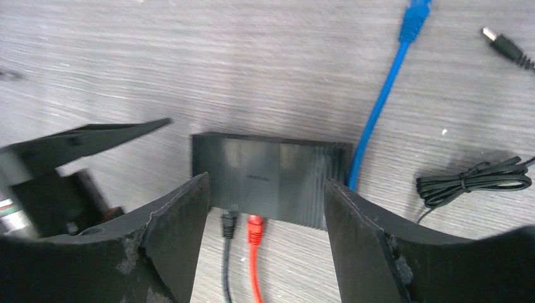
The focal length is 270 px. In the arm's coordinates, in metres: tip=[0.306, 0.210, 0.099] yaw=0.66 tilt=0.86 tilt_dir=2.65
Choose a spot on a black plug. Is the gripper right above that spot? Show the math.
Black plug: at (502, 43)
Going straight down, the gripper lands at: (301, 165)
Gap right in the picture ≈ 0.121 m
Gap up in the picture ≈ 0.081 m
Picture right, in the arm's axes = (cos(yaw), sin(yaw)) = (cos(0.66), sin(0.66)) = (0.790, 0.613)
Picture up, in the arm's axes = (-sin(yaw), cos(yaw)) = (-0.613, 0.790)
Move = gap right × picture right + gap up × picture up = 0.121 × (0.790, 0.613) + 0.081 × (-0.613, 0.790) = (0.046, 0.138) m
New position = tip + move = (0.306, 0.210) + (0.046, 0.138) = (0.352, 0.348) m
Distance to move = √(0.046² + 0.138²) = 0.145 m
Lined up (within 0.02 m)? 0.145 ≥ 0.02, so no
